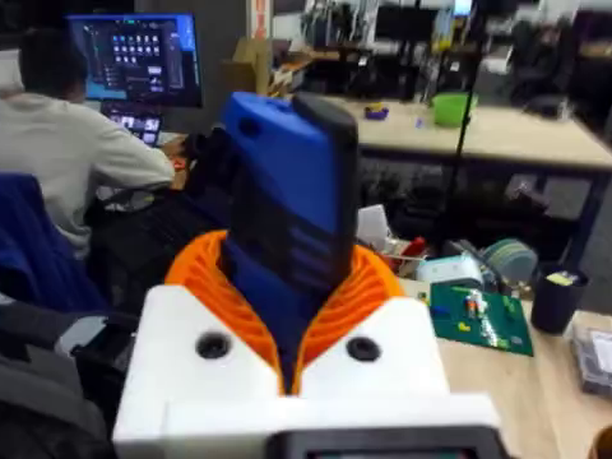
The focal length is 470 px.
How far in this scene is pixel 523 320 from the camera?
848 mm

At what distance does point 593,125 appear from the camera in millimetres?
5378

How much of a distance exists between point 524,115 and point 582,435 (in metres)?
2.485

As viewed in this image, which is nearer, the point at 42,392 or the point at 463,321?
the point at 42,392

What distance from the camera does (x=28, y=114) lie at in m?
1.259

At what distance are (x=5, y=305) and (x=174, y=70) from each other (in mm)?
1579

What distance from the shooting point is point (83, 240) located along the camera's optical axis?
133.4 cm

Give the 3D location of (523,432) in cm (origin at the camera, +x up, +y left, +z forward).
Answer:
(-26.7, -28.4, 63.8)

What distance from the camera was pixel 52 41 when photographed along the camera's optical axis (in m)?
1.327

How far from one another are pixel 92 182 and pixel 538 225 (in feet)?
6.334

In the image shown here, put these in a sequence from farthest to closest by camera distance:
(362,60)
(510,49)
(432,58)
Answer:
(510,49) > (432,58) > (362,60)

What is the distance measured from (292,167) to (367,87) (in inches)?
114.39

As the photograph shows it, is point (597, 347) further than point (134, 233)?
No

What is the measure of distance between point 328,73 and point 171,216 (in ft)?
14.289

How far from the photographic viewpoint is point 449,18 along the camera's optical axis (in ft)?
18.505

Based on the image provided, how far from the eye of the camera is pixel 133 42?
183.3 cm

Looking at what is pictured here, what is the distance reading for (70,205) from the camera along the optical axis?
4.226 ft

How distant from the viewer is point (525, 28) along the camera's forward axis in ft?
20.182

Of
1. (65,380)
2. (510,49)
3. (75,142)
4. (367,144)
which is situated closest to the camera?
(65,380)

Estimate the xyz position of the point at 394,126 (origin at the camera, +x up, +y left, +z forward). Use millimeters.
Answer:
(537, -457, 2465)

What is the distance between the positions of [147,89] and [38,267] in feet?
3.583

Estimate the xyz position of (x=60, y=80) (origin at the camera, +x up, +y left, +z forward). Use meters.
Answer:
(0.447, 0.737, 1.343)
